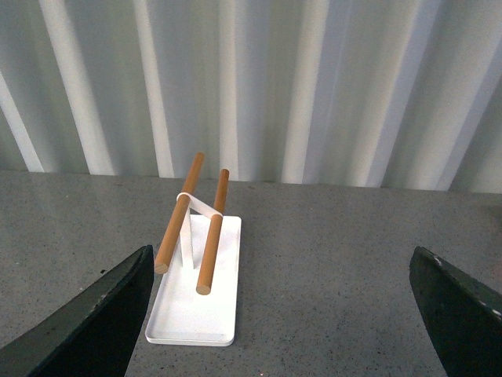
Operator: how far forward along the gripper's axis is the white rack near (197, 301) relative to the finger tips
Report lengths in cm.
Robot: About 21.2 centimeters.
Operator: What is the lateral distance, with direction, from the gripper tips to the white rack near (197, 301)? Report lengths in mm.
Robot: 80 millimeters left.
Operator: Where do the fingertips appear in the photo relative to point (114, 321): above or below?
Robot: Above.
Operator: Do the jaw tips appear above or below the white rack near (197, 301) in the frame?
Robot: Above.
